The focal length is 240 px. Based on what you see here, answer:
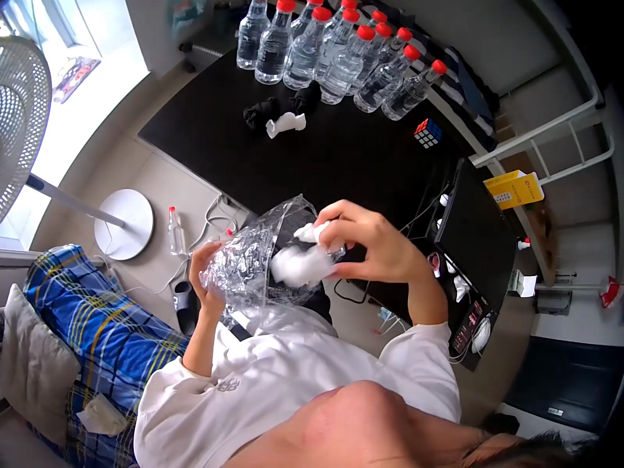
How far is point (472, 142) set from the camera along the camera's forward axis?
129.2 cm

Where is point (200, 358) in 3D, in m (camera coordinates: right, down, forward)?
(-0.208, 0.238, 0.379)

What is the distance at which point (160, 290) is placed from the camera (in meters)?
0.96

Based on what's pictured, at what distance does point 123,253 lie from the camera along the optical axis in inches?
35.21

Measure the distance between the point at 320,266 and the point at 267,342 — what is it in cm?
33.5

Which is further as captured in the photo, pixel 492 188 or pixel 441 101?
pixel 441 101

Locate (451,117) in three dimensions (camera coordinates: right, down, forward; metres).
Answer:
(0.894, -0.731, 1.184)

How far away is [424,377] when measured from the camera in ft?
0.93

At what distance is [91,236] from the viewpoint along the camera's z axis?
0.85 meters

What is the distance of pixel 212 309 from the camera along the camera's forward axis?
1.192 ft

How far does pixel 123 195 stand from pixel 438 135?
1302 millimetres

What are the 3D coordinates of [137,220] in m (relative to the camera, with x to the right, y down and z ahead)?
(-0.818, -0.076, 0.920)

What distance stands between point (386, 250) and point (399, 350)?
255mm

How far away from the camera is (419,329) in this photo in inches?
15.89

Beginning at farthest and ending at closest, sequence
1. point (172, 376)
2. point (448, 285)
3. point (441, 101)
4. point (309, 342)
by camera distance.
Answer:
point (441, 101) → point (448, 285) → point (309, 342) → point (172, 376)

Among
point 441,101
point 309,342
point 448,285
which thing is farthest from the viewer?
point 441,101

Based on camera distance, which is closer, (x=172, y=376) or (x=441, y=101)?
(x=172, y=376)

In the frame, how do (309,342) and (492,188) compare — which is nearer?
(309,342)

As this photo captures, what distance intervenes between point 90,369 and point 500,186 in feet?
4.74

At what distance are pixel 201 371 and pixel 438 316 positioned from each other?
46.6 cm

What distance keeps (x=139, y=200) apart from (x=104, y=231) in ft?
0.81

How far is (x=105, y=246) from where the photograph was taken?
864mm

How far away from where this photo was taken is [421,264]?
0.926ft
